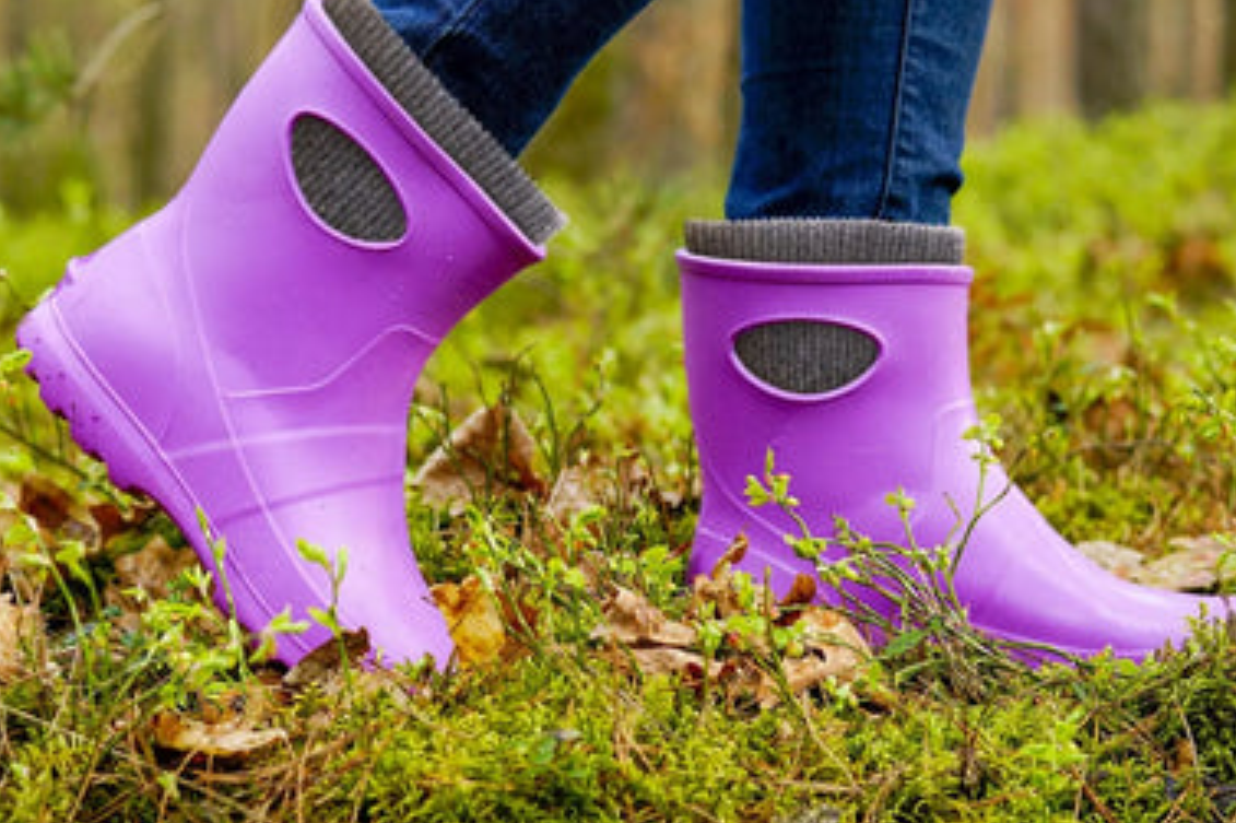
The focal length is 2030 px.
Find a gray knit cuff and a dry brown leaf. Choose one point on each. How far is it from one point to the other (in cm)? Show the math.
Gray knit cuff: at (827, 240), depth: about 95.3 cm
Dry brown leaf: at (1172, 565), depth: about 103.9 cm
Offset across the image: about 24.5 cm
Depth offset = 103.9 - 95.3 = 8.6 cm
Total distance = sqrt(offset across the image^2 + depth offset^2) = sqrt(24.5^2 + 8.6^2) = 26.0 cm
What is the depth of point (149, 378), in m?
0.917
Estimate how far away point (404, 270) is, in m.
0.902
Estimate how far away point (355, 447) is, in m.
0.925
